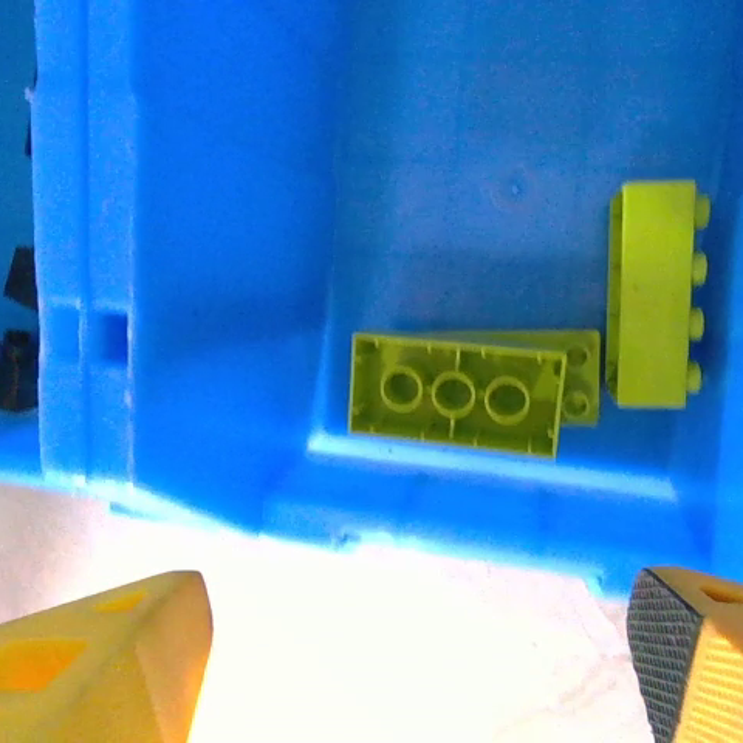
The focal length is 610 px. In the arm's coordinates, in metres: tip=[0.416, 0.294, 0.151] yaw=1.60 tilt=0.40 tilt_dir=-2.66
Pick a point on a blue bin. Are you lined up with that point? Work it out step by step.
Blue bin: pixel (271, 178)
Going straight down, the gripper lands at: (473, 459)
Offset right in the image ≈ -0.055 m
Offset up in the image ≈ 0.082 m
Image right, in the arm's axes = (cos(yaw), sin(yaw)) = (cos(1.60), sin(1.60)) = (-0.029, 1.000)
Image up, in the arm's axes = (-sin(yaw), cos(yaw)) = (-1.000, -0.029)
Move = offset right * image right + offset up * image up = -0.055 * (-0.029, 1.000) + 0.082 * (-1.000, -0.029) = (-0.080, -0.057) m
Goal = tip + move = (0.416, 0.294) + (-0.080, -0.057) = (0.336, 0.237) m
Length of the move = sqrt((-0.080)^2 + (-0.057)^2) = 0.098 m
Lined up (within 0.02 m)? 0.098 >= 0.02, so no
